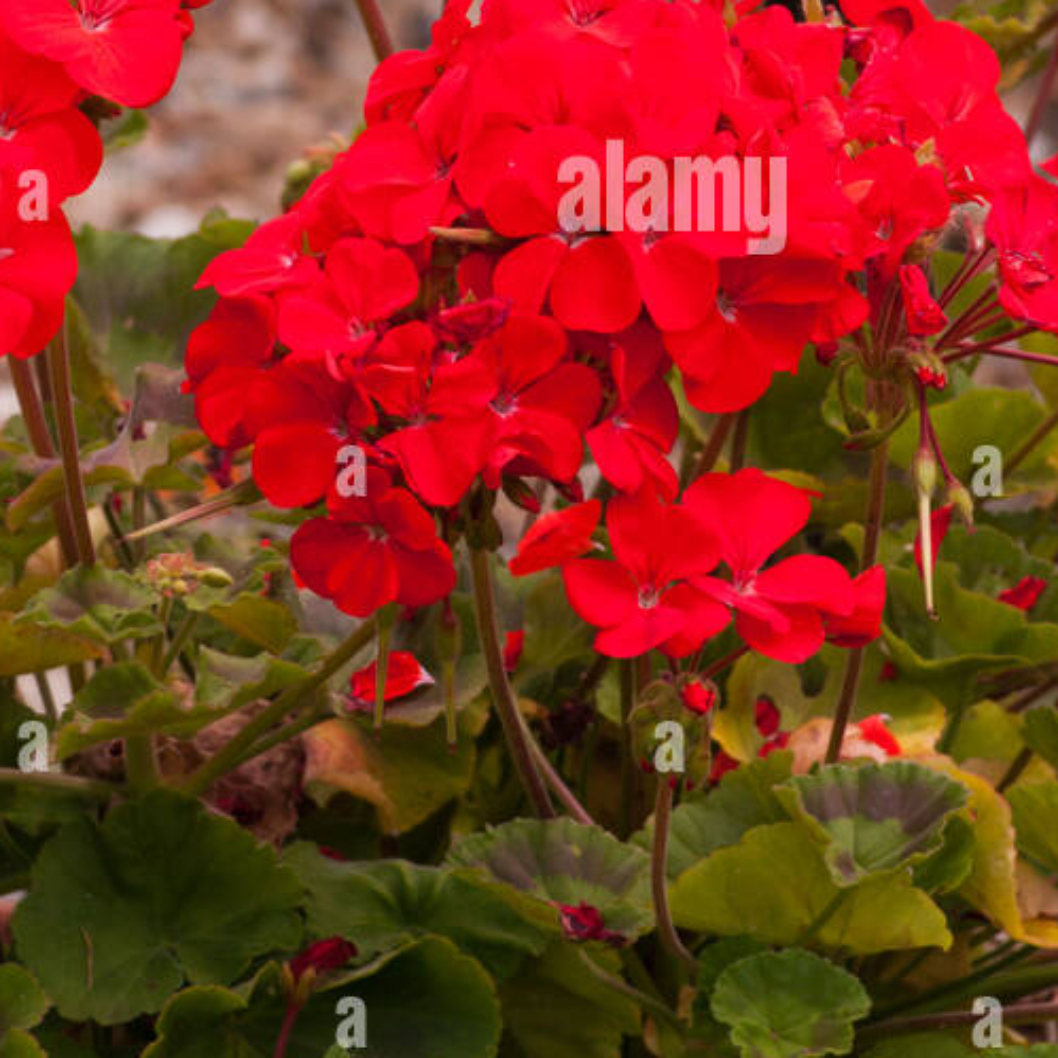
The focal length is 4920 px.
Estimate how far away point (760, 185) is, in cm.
118.8
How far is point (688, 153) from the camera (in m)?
1.183
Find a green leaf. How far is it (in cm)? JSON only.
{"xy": [149, 908], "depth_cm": 136.6}
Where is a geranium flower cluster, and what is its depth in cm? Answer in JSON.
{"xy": [649, 280], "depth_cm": 116.8}
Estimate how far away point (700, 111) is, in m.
1.191
